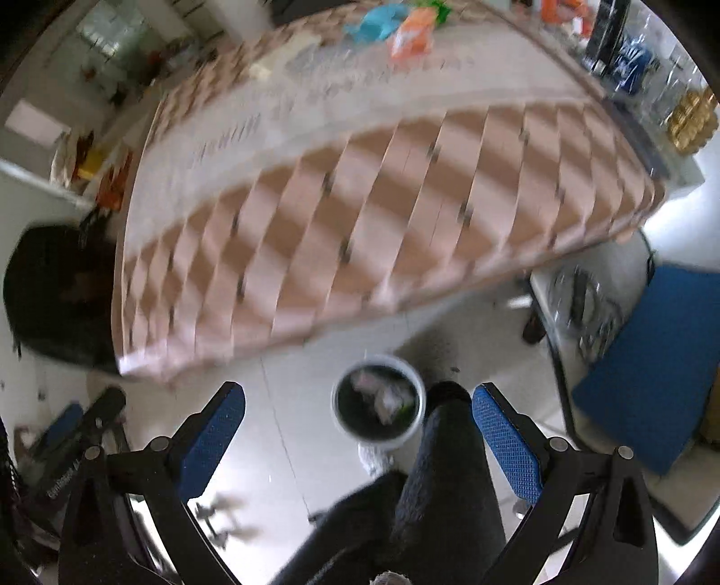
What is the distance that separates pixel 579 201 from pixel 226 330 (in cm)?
40.6

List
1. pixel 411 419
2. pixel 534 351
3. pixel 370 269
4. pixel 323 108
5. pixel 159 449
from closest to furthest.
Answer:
pixel 159 449
pixel 370 269
pixel 323 108
pixel 411 419
pixel 534 351

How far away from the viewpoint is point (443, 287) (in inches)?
12.13

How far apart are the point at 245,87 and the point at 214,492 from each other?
61.38 inches

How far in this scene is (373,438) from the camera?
69.2 centimetres

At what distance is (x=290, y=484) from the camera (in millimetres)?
956

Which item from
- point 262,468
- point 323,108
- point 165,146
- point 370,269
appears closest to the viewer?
point 370,269

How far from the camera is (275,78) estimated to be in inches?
12.81

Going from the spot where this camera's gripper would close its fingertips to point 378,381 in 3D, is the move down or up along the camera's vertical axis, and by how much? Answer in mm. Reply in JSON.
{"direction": "down", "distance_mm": 170}

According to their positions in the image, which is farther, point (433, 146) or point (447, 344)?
point (447, 344)

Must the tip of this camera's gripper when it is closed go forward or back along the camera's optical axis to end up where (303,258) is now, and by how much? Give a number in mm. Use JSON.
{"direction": "forward", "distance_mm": 131}

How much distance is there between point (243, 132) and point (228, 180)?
8.6 cm

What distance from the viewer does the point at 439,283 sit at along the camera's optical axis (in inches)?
11.31

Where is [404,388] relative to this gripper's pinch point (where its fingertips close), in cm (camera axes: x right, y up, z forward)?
(13.1, -19.1, 62.3)

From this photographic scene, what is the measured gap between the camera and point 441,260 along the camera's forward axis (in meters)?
0.237

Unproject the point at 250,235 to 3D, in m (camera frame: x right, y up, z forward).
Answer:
(-0.117, 0.078, 0.280)

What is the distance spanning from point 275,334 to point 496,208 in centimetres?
28.1

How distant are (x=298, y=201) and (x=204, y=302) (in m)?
0.154

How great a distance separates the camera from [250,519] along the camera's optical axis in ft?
3.172

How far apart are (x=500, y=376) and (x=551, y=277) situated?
0.508m

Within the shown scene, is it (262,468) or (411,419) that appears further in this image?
(262,468)

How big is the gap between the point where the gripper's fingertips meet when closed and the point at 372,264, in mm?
138

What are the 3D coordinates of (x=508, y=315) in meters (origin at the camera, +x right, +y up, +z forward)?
(0.533, -0.027, 0.882)

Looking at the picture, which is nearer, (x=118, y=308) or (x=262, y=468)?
(x=118, y=308)

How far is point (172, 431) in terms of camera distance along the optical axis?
1.114m

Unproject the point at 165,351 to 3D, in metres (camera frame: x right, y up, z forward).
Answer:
(-0.252, -0.057, 0.298)

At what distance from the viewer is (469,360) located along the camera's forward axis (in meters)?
0.893
